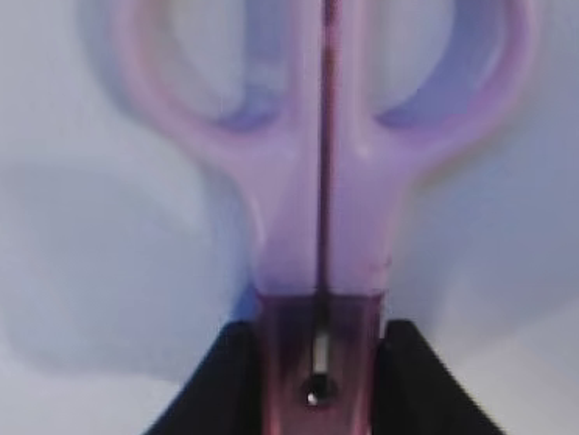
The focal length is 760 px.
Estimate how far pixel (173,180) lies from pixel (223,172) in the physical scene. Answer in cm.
0.7 cm.

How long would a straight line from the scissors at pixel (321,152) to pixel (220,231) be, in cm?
2.2 cm.

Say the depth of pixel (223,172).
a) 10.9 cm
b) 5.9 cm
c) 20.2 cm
a) 10.9 cm

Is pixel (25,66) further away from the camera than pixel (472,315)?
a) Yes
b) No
b) No

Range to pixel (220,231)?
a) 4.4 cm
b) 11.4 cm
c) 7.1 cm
b) 11.4 cm

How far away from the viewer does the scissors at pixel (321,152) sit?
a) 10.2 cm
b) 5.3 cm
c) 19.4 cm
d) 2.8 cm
a) 10.2 cm

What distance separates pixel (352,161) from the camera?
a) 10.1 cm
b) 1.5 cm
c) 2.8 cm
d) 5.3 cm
a) 10.1 cm

